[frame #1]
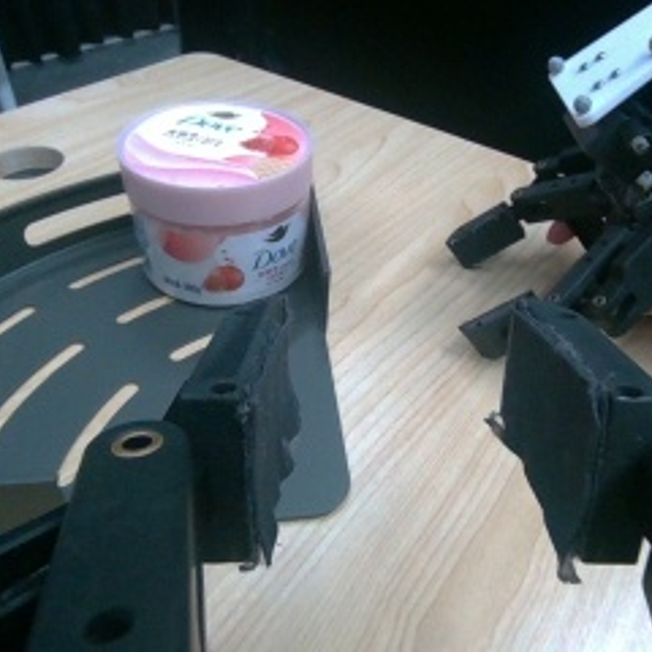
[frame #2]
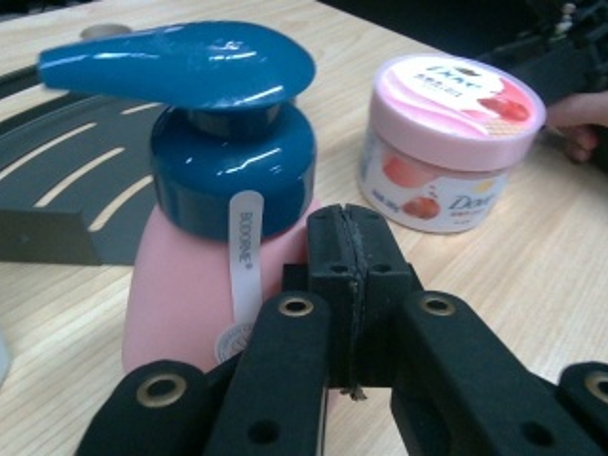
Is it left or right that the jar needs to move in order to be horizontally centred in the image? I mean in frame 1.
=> Right.
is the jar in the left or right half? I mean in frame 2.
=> Right.
